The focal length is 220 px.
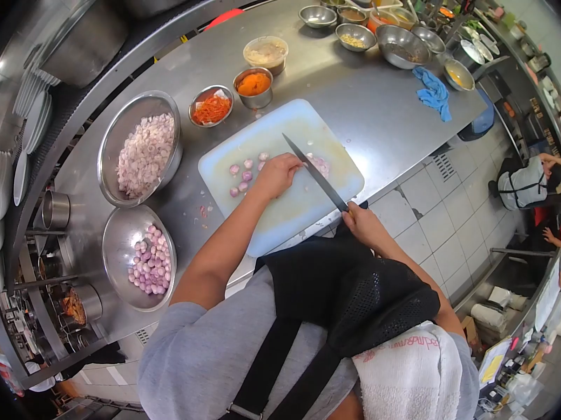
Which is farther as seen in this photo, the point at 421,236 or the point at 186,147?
the point at 421,236

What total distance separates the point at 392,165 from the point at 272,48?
1.791 feet

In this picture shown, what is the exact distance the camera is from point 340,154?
1.928 ft

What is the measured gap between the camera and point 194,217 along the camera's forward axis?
2.040ft

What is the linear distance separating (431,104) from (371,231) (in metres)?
0.586

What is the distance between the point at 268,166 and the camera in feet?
1.611

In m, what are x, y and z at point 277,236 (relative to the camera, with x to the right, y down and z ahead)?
(-0.009, 0.073, 0.586)

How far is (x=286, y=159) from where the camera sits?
0.491 metres

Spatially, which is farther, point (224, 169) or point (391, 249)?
point (224, 169)

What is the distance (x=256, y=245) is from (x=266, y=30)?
883mm

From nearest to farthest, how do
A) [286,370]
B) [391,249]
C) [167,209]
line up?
[286,370] < [391,249] < [167,209]

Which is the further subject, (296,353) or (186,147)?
(186,147)

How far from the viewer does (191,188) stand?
2.095ft

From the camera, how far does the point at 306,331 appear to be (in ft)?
0.650

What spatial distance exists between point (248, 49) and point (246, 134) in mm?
313

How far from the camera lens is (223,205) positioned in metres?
0.577

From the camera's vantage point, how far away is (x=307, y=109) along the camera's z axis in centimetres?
59.7

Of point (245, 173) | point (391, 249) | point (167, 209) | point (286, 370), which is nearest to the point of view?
point (286, 370)

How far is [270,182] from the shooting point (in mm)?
477

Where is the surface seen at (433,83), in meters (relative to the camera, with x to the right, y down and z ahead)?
(0.582, -0.486, 0.567)

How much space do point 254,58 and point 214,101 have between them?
19.3 cm

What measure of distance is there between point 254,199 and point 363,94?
51.8cm

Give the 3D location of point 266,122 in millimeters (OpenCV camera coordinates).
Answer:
(-43, -258, 605)
